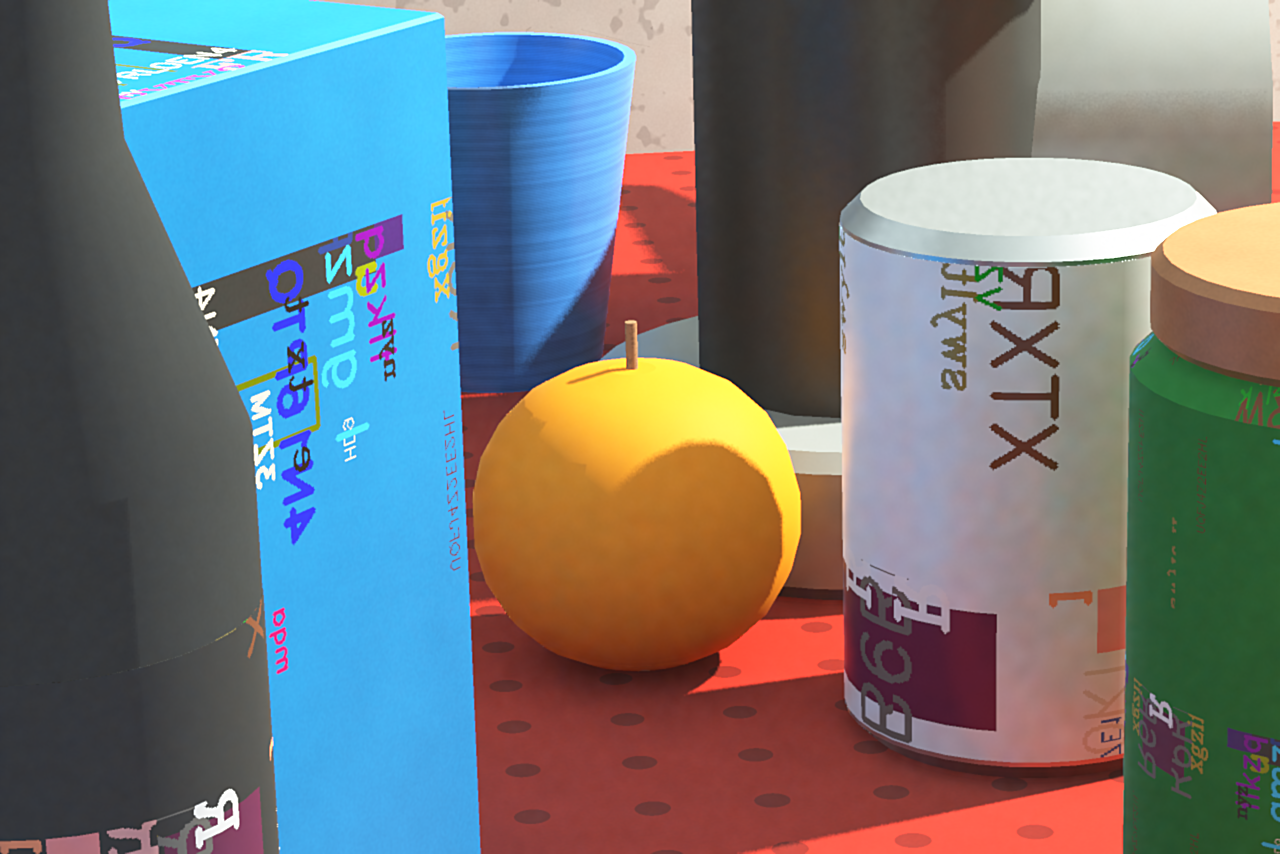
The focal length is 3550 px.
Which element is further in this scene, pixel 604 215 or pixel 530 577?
pixel 604 215

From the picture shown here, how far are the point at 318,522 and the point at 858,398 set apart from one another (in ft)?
0.47

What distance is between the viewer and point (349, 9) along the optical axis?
60.8cm

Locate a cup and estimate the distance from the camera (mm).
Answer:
(534,200), 944 mm

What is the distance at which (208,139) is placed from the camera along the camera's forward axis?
55.6 cm

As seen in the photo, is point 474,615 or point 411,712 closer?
point 411,712

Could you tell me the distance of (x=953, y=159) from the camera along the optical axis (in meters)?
0.80

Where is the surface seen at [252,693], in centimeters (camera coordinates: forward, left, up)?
(46.7, 5.1, -3.5)

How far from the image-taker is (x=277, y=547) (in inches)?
23.05

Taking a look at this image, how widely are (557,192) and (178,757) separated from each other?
19.81 inches

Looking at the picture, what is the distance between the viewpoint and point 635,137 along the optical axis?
1.24 meters

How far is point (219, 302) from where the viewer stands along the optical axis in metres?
0.56

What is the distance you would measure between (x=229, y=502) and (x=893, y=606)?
26.5 centimetres

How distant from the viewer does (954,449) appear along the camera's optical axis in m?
0.68

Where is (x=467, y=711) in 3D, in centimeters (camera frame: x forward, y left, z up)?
(63.9, 3.1, -5.1)

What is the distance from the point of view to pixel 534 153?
0.94 metres

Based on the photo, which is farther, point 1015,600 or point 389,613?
point 1015,600

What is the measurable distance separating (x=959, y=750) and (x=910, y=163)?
158mm
